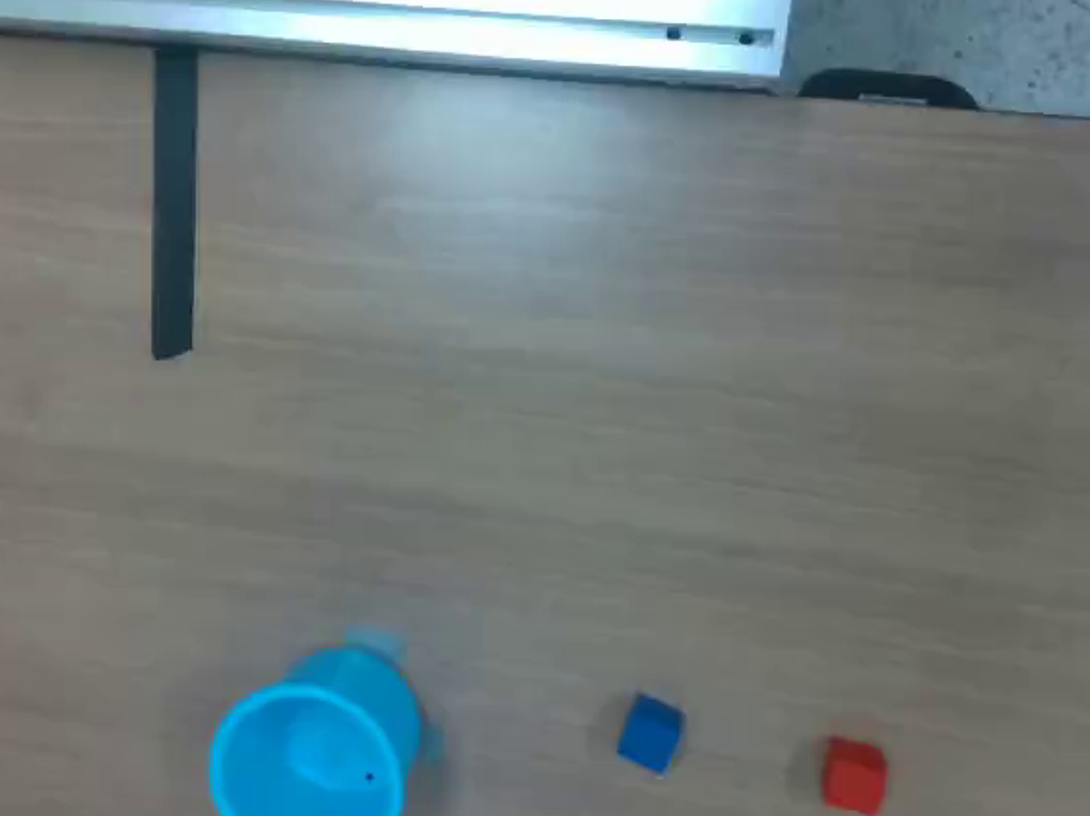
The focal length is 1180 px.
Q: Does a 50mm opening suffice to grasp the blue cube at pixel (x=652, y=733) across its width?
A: yes
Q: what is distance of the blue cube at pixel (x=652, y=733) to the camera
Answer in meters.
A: About 0.591m from the camera.
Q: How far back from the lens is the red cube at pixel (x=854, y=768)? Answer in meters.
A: That's 0.578m.
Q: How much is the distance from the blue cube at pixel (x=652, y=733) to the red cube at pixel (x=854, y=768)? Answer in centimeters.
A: I'd say 9.7cm.
